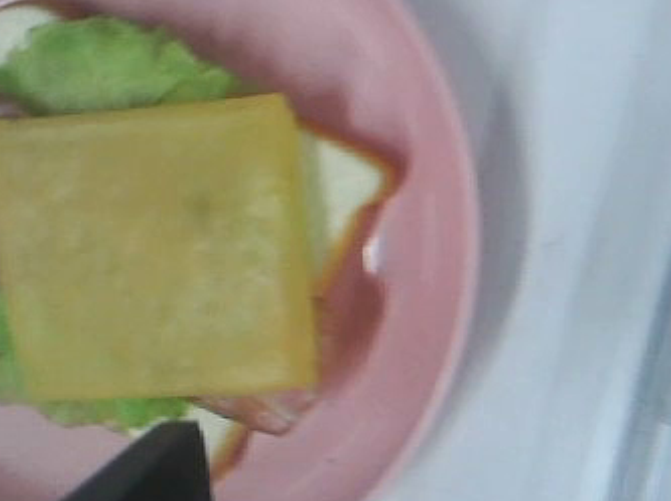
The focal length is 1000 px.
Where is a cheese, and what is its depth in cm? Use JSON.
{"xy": [150, 238], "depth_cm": 27.5}
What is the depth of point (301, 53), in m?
0.291
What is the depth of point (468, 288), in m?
0.268
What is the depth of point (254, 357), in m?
0.272
